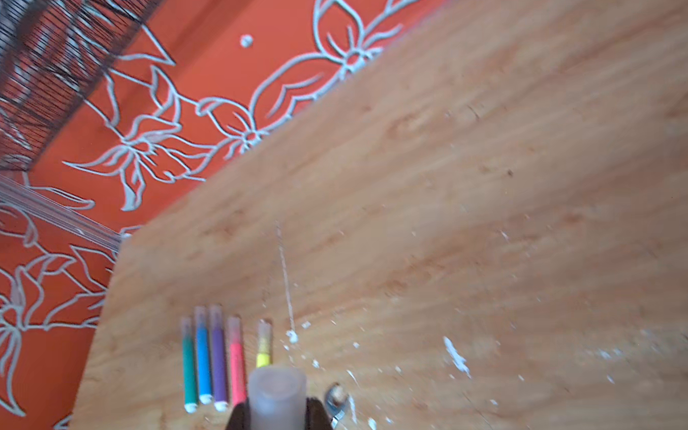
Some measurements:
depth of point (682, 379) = 23.7 centimetres
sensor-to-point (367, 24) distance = 53.9 centimetres
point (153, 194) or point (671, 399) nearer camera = point (671, 399)
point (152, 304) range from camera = 58.7 centimetres
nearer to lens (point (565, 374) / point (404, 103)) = point (565, 374)
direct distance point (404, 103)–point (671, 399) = 34.5 centimetres
